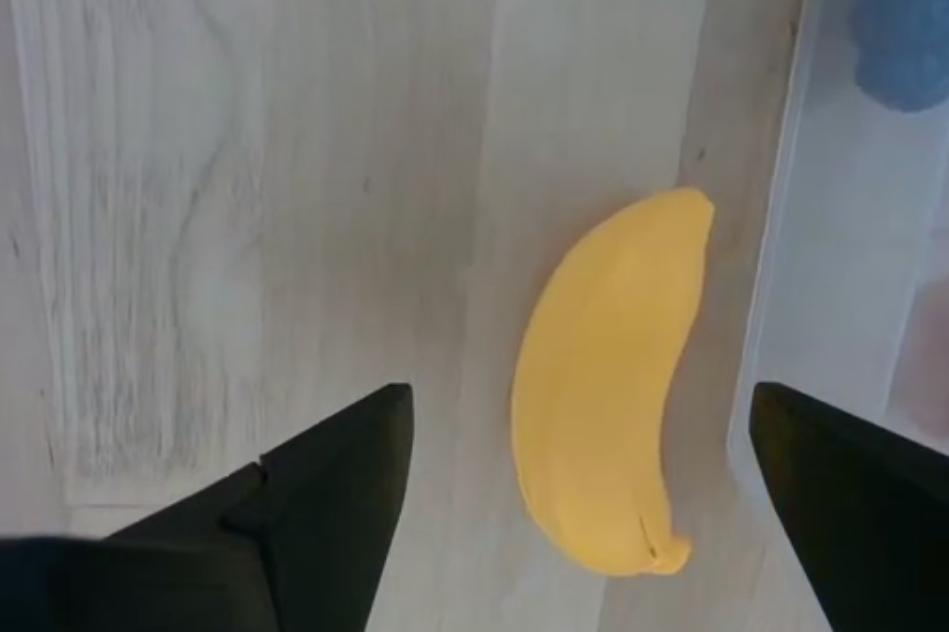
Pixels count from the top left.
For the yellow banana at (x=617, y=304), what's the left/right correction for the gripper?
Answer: 7 millimetres to the right
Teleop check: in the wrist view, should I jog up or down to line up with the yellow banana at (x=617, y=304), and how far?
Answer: 15 millimetres up
